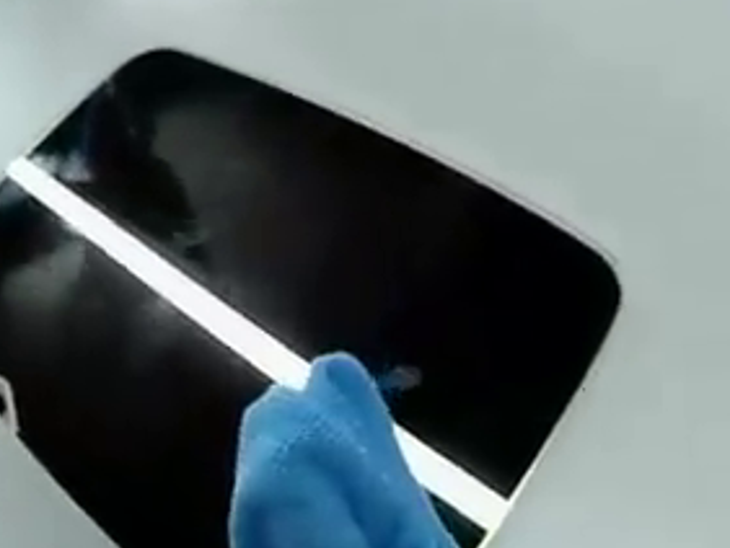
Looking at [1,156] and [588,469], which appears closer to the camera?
[588,469]

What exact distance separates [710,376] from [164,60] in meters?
0.250

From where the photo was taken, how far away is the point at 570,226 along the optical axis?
17.4 centimetres

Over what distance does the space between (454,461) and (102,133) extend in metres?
0.185

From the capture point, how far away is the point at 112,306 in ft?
0.539

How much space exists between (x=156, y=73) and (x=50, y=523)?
0.616ft

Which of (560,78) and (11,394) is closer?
(11,394)

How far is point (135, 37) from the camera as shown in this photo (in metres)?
0.245

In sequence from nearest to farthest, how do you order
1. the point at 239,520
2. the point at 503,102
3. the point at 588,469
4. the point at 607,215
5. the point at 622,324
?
the point at 239,520
the point at 588,469
the point at 622,324
the point at 607,215
the point at 503,102

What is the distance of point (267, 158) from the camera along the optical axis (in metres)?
0.190

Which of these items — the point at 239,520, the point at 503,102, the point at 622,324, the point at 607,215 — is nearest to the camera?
the point at 239,520

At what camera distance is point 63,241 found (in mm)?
179

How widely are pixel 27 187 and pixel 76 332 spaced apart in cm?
8.1

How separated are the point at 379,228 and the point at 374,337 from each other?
0.037 meters

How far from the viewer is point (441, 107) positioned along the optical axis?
0.204 m

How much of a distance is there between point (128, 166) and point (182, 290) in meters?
0.065

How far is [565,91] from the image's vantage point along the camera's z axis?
0.208 m

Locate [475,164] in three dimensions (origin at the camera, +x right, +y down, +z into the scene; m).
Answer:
(0.039, -0.040, 0.189)

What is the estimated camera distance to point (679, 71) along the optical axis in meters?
0.219

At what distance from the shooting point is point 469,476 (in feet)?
0.439

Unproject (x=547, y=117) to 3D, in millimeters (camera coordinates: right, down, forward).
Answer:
(71, -63, 201)

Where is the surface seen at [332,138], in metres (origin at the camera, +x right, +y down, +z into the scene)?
(-0.011, -0.049, 0.193)
